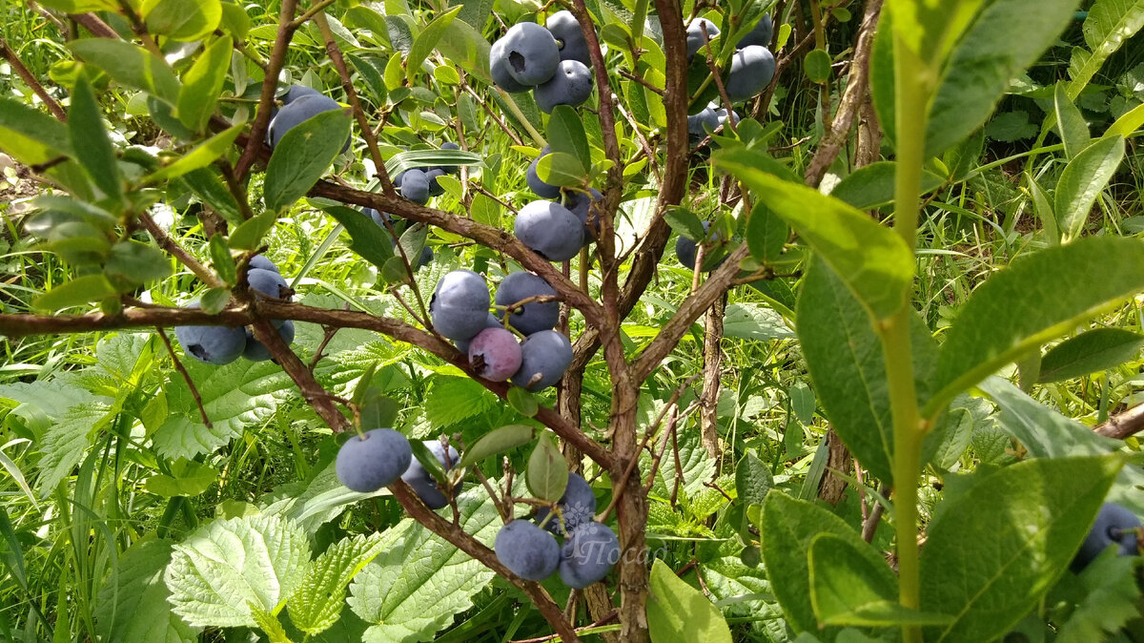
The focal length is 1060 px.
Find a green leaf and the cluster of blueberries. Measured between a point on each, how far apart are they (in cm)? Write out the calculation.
Green leaf: at (1008, 543), depth ≈ 16.3 cm
Cluster of blueberries: at (493, 333), depth ≈ 23.4 cm
Difference across the image ≈ 9.0 cm
Depth difference = 23.4 - 16.3 = 7.1 cm
Distance = sqrt(difference across the image^2 + depth difference^2) = sqrt(9.0^2 + 7.1^2) = 11.5 cm
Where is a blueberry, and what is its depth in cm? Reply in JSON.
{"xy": [373, 460], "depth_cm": 22.1}
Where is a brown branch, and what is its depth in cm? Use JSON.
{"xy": [485, 558], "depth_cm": 24.0}
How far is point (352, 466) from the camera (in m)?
0.222
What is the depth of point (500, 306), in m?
0.248
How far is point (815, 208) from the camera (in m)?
0.134
